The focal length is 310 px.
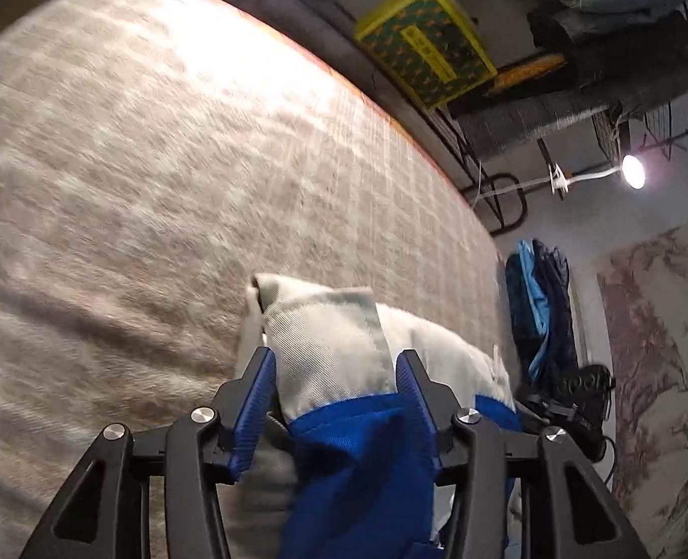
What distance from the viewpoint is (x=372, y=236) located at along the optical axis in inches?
10.06

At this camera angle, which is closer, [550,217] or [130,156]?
[130,156]

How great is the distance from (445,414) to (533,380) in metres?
0.55

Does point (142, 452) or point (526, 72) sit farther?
point (526, 72)

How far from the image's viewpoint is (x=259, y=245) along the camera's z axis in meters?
0.17

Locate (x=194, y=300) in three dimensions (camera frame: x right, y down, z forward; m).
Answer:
(-0.071, 0.010, 0.134)

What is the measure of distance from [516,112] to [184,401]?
0.90m

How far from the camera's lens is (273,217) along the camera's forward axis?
185mm

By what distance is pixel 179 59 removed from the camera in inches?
6.15

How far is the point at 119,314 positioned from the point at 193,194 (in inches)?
2.93

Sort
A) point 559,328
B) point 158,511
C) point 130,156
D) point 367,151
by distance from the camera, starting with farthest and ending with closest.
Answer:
point 559,328 → point 367,151 → point 130,156 → point 158,511

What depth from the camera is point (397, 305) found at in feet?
0.84

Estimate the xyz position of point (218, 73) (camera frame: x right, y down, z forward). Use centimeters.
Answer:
(-9.2, -15.3, 17.9)

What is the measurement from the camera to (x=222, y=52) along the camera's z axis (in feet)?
0.61

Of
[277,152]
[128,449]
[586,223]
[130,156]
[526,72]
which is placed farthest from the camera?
[586,223]

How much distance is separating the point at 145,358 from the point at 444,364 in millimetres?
161

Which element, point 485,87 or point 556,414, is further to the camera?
point 485,87

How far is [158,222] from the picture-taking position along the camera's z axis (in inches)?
5.07

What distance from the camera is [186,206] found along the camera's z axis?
0.467ft

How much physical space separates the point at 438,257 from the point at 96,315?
327mm

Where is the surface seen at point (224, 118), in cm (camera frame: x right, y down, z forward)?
(-7.8, -10.7, 17.4)

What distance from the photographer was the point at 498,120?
0.68m

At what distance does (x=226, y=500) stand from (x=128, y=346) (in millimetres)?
86
